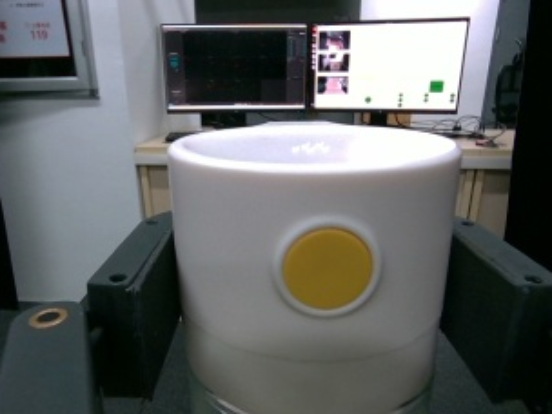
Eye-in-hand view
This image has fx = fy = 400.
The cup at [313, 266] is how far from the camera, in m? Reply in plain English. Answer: About 0.06 meters.
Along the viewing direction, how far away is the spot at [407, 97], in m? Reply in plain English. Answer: Close to 1.49 meters.
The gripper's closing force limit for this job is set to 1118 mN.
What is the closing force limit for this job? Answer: The closing force limit is 1118 mN.
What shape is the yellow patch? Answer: A circle
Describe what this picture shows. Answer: A white cup-like container with a round yellow patch sits between two dark gripper jaws, with two lit monitors on a desk behind it.
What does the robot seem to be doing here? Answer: It seems to be gripping or about to grip a white cup-like container.
